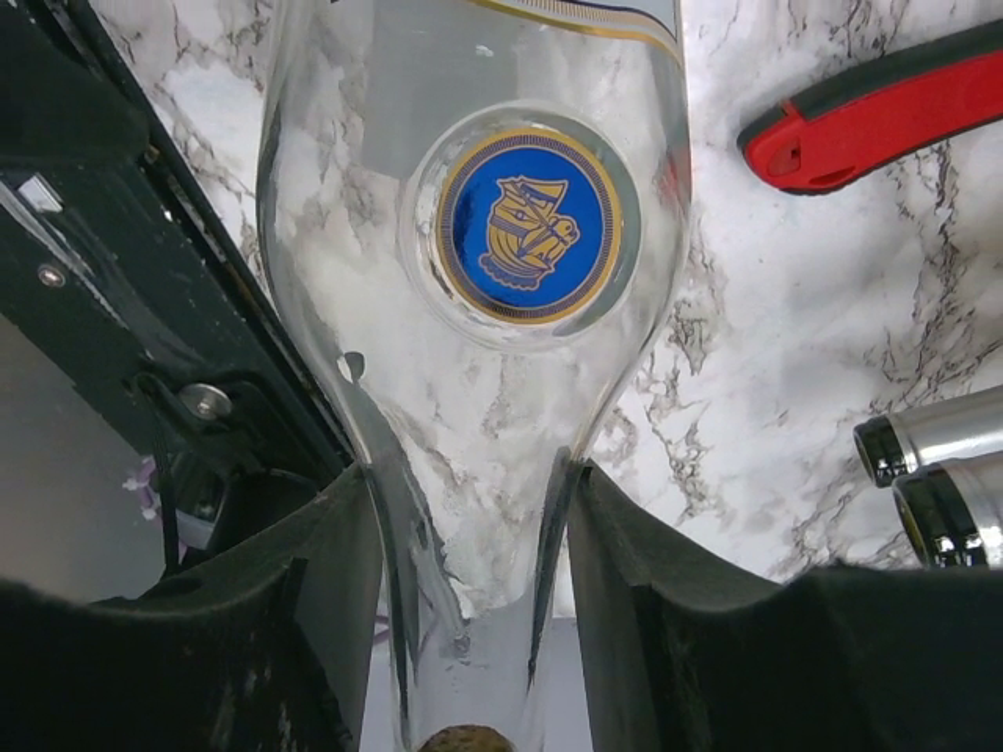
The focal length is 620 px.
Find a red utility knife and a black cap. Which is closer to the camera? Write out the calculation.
Red utility knife: pixel (894, 105), depth: about 20.8 cm
Black cap: pixel (875, 439), depth: about 24.0 cm
Comparison: 20.8 < 24.0
Closer to the camera: red utility knife
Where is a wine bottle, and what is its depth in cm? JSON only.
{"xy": [475, 171], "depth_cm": 8.6}
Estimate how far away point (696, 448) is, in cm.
37.8
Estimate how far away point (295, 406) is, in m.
0.365
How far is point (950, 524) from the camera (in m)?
0.143
